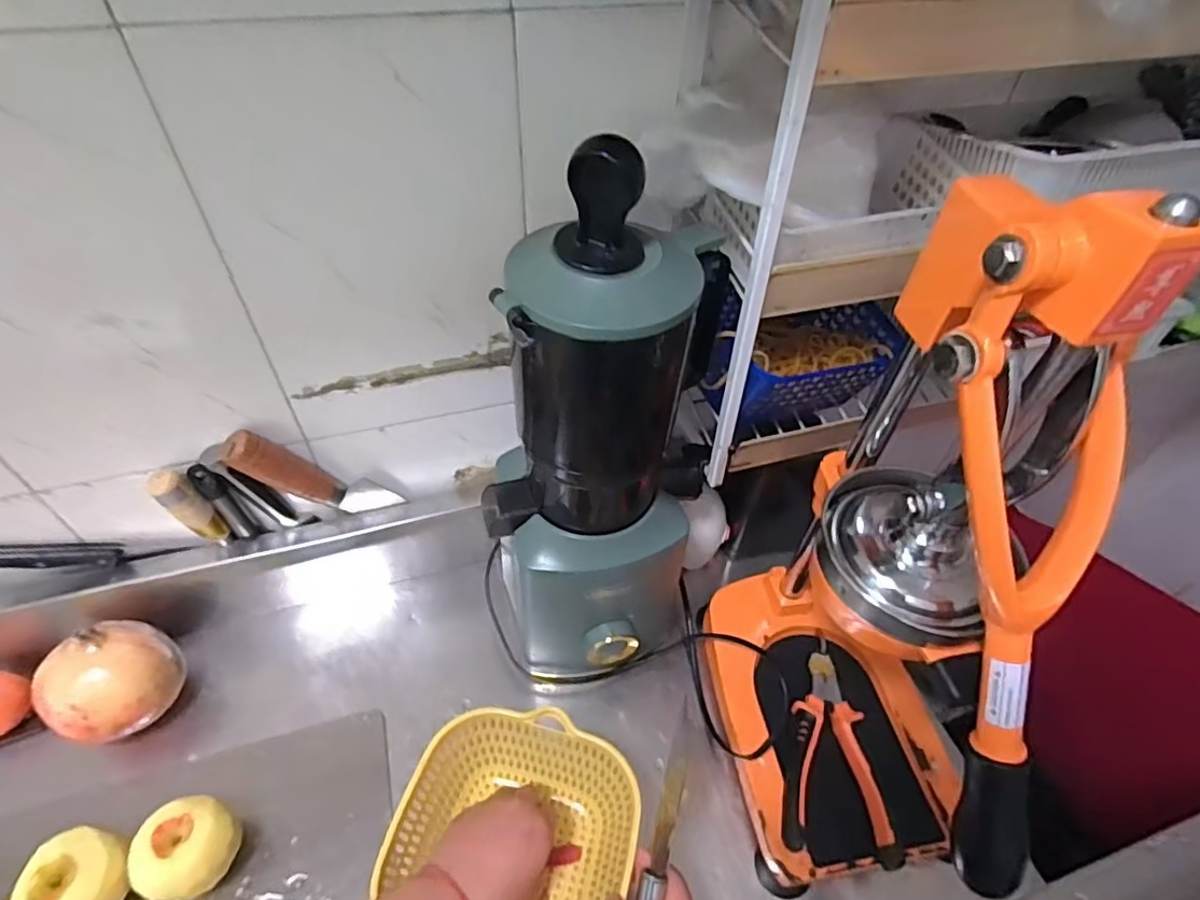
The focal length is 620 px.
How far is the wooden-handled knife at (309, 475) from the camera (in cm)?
54.4
